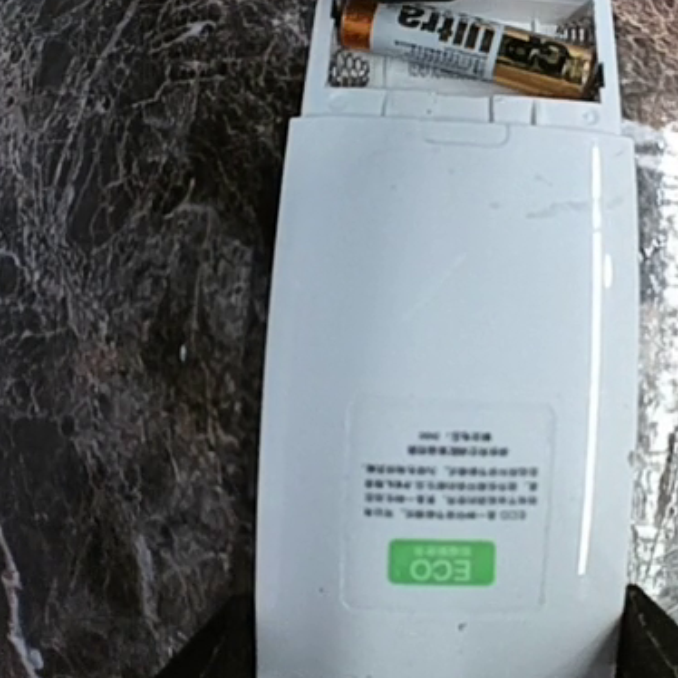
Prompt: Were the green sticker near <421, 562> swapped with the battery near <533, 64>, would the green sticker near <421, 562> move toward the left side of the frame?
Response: no

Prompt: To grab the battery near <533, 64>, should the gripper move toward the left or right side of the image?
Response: right

